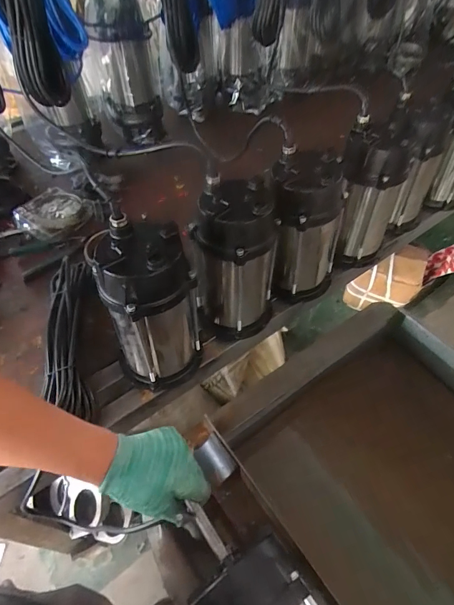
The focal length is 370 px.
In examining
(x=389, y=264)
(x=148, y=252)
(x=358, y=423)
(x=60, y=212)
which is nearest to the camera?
(x=148, y=252)

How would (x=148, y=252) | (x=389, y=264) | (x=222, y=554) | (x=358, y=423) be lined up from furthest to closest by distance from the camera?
(x=389, y=264), (x=358, y=423), (x=148, y=252), (x=222, y=554)

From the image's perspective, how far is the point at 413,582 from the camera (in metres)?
0.665

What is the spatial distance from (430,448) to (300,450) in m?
0.253

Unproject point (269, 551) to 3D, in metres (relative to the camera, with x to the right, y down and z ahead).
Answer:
(0.045, 0.263, 0.394)

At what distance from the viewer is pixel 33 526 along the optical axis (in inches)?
30.89

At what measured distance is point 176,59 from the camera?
0.785m

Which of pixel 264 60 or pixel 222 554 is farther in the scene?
pixel 264 60

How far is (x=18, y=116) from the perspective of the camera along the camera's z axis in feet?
3.835

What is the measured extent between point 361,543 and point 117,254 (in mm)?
699

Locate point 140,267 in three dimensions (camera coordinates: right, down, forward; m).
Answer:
(-0.107, -0.043, 0.458)

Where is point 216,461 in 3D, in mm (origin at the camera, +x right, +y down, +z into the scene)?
(-16, 230, 537)

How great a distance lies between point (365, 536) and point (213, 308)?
1.730 feet

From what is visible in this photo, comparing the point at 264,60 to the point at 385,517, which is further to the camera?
the point at 264,60

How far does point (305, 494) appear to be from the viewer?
75.1 centimetres

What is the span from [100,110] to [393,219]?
0.975 meters

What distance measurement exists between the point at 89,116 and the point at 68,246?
1.318 ft

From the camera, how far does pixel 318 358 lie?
0.643m

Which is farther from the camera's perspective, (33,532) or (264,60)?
(264,60)

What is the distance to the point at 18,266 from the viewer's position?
0.809 m

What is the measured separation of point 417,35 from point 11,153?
166.1cm

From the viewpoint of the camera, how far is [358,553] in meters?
0.707

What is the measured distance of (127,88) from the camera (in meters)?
1.042
